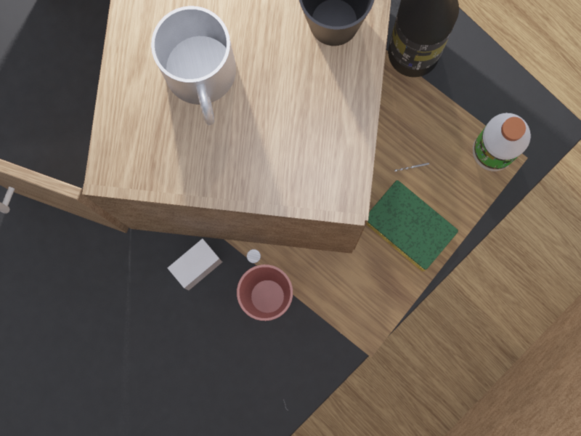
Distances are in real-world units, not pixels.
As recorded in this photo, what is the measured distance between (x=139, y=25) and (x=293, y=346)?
1.669ft

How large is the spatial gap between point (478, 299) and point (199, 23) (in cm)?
119.5

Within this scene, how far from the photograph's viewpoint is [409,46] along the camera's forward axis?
1.310 meters

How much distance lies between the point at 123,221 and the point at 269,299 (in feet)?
0.761

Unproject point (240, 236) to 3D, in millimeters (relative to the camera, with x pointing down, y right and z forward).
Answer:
(25, -68, 1350)

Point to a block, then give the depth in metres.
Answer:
(194,264), 1.352 metres

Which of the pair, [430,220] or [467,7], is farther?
[467,7]

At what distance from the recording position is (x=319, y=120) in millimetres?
1114

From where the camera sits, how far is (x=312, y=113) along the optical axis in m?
1.116

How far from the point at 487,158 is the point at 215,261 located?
0.402 meters

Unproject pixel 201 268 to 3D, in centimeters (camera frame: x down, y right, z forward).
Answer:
(6.9, -12.2, 135.2)

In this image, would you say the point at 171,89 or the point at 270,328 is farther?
the point at 270,328

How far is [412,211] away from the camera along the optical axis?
4.510ft

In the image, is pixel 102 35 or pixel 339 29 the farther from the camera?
pixel 102 35

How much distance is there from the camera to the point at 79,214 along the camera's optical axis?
136.2 centimetres

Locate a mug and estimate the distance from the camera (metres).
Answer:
(194, 56), 1.123 metres

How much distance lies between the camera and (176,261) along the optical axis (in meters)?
1.354

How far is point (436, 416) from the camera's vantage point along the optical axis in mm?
2065

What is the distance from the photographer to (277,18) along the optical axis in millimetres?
1132
